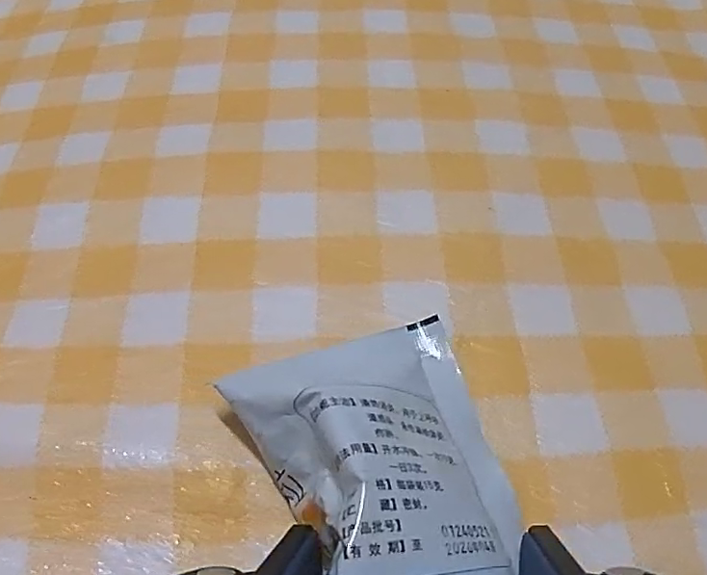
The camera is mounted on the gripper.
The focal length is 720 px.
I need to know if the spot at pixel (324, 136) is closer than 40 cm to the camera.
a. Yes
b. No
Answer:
a
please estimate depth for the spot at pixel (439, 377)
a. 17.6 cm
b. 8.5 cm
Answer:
a
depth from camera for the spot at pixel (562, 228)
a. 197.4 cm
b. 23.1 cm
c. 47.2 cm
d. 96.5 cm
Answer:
b
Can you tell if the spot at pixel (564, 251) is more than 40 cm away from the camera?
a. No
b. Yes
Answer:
a
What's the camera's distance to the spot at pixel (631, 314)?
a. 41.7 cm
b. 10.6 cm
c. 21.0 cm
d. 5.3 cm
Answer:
c
